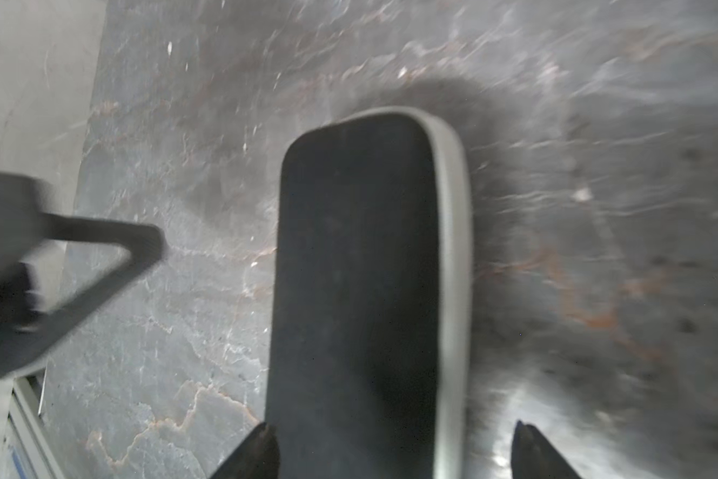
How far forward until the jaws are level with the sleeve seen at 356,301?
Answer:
around 0.042 m
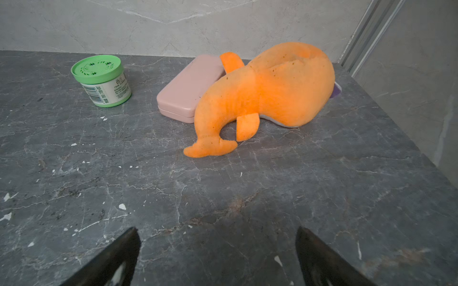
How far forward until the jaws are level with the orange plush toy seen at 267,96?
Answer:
around 0.134 m
